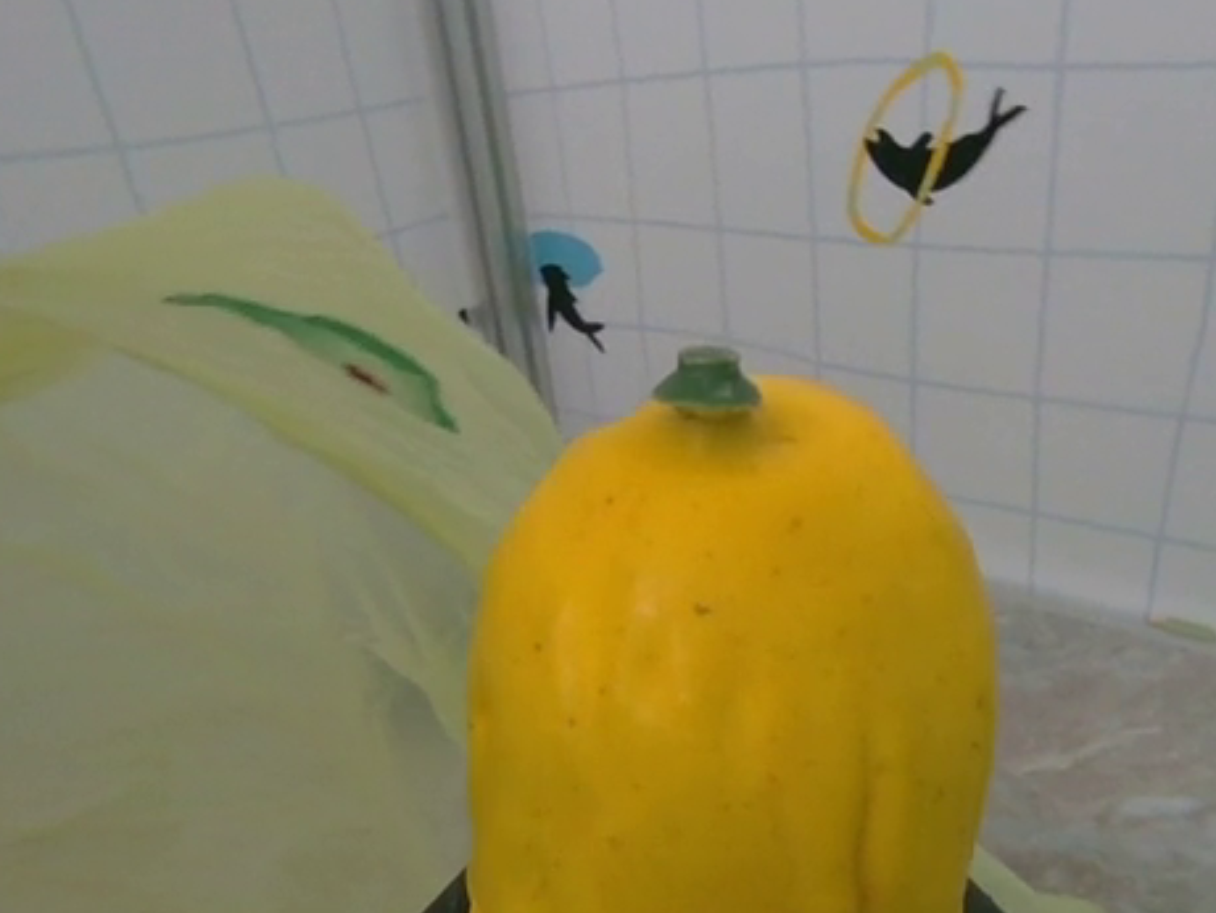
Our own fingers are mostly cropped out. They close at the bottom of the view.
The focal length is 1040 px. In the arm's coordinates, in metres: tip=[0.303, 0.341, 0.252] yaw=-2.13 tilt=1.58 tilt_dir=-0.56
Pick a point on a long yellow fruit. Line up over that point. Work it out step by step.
Long yellow fruit: at (731, 761)
Where the gripper would land: (710, 901)
Offset right in the picture ≈ 0.006 m
Offset up in the picture ≈ -0.020 m (measured in the arm's xy plane; from this camera angle, the point appears above the landing spot)
Picture right, in the arm's axes = (cos(yaw), sin(yaw)) = (cos(-2.13), sin(-2.13)) = (-0.531, -0.848)
Picture up, in the arm's axes = (-sin(yaw), cos(yaw)) = (0.848, -0.531)
Move = offset right × picture right + offset up × picture up = 0.006 × (-0.531, -0.848) + (-0.020) × (0.848, -0.531) = (-0.020, 0.006) m
New position = tip + move = (0.303, 0.341) + (-0.020, 0.006) = (0.283, 0.347) m
Distance to move = √((-0.020)² + 0.006²) = 0.021 m
Lined up before the move (within 0.02 m)? 0.021 ≥ 0.02, so no
